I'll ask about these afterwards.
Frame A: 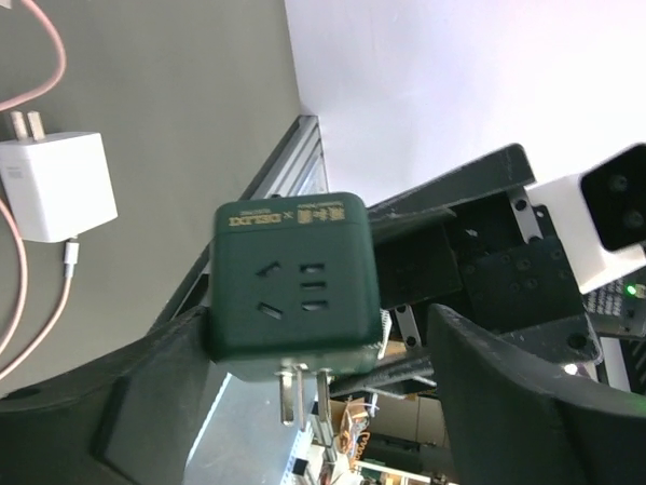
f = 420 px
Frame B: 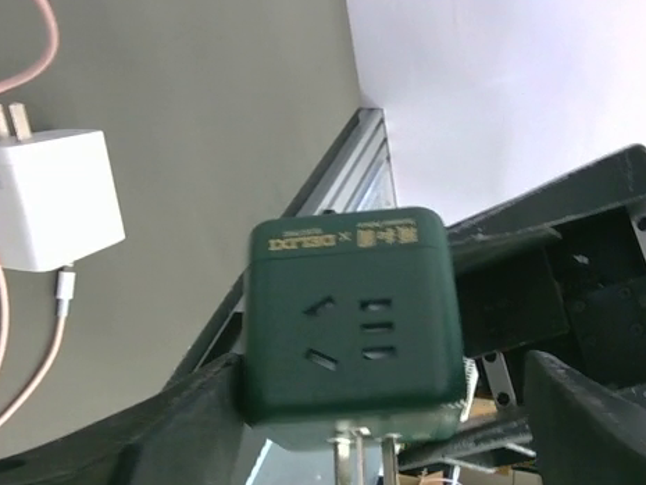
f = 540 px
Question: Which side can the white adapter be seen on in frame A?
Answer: left

